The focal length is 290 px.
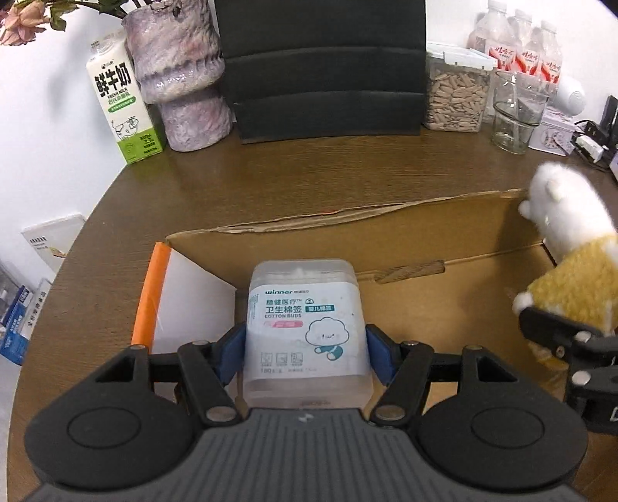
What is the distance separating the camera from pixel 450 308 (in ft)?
0.615

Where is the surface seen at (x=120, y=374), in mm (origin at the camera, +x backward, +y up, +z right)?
(-76, -39, -63)

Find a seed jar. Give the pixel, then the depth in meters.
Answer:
[455,96], 0.313 meters

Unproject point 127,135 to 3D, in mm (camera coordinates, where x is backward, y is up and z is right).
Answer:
(-368, 199, -291)

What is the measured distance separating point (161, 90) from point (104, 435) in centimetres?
39.4

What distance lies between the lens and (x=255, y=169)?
0.336m

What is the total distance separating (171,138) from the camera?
38.0 centimetres

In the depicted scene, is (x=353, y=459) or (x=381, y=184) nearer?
(x=353, y=459)

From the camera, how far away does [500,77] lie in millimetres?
290

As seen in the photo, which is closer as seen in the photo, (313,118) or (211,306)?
(211,306)

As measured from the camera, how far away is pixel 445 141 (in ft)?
1.127

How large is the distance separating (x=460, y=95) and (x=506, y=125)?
0.282ft

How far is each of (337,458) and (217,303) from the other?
153mm

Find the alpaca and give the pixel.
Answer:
[568,254]

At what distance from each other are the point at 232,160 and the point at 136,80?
8.30 inches

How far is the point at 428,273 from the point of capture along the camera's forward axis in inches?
8.17

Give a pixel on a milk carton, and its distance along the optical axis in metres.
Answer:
(119,104), 0.327 metres

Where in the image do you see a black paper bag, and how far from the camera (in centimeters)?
(324, 68), 29.9 centimeters

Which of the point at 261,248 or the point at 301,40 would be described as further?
the point at 301,40

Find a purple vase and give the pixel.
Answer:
[178, 76]

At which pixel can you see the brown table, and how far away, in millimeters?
(309,178), 310 millimeters

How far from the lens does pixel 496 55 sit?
0.284 m

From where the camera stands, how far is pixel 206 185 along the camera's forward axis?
1.067 feet
